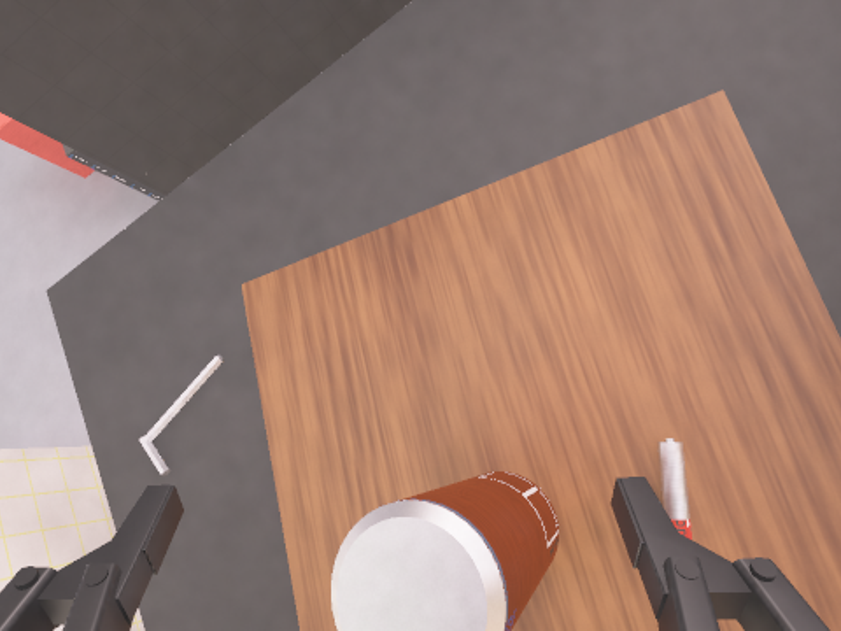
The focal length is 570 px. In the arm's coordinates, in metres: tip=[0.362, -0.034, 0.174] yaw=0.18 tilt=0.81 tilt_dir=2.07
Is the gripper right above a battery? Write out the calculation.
Battery: pixel (675, 484)
Spot straight below the gripper: (512, 461)
Offset right in the image: about 0.072 m
Offset up in the image: about -0.010 m
Image right, in the arm's axes = (cos(yaw), sin(yaw)) = (cos(0.18), sin(0.18)) = (0.984, 0.179)
Image up, in the arm's axes = (-sin(yaw), cos(yaw)) = (-0.179, 0.984)
Move = offset right * image right + offset up * image up = 0.072 * (0.984, 0.179) + (-0.010) * (-0.179, 0.984) = (0.073, 0.003) m
Target = tip + move = (0.362, -0.034) + (0.073, 0.003) = (0.435, -0.031) m
Length of the move = sqrt(0.073^2 + 0.003^2) = 0.073 m
Lined up (within 0.02 m)? 0.073 >= 0.02, so no
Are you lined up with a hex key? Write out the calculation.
Hex key: pixel (172, 412)
Spot straight below the gripper: (512, 461)
Offset right in the image: about -0.214 m
Offset up in the image: about 0.031 m
Image right, in the arm's axes = (cos(yaw), sin(yaw)) = (cos(0.18), sin(0.18)) = (0.984, 0.179)
Image up, in the arm's axes = (-sin(yaw), cos(yaw)) = (-0.179, 0.984)
Move = offset right * image right + offset up * image up = -0.214 * (0.984, 0.179) + 0.031 * (-0.179, 0.984) = (-0.216, -0.008) m
Target = tip + move = (0.362, -0.034) + (-0.216, -0.008) = (0.146, -0.042) m
Length of the move = sqrt((-0.216)^2 + (-0.008)^2) = 0.216 m
Lined up (within 0.02 m)? 0.216 >= 0.02, so no
